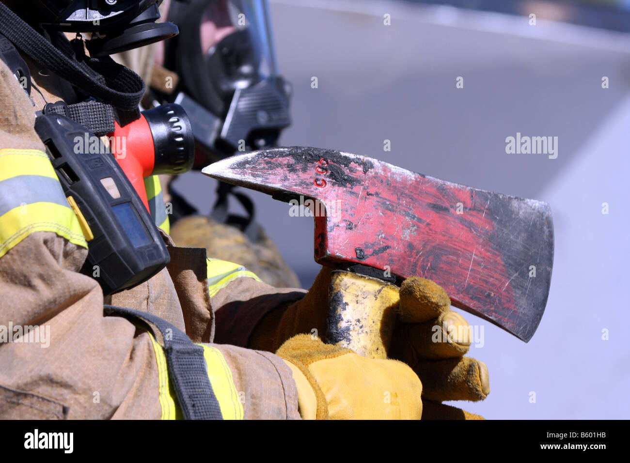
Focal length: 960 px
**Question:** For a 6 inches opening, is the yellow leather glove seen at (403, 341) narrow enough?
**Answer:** yes

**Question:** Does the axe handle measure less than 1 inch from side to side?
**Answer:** no

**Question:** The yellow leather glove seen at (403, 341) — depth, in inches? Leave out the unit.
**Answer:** 30.8

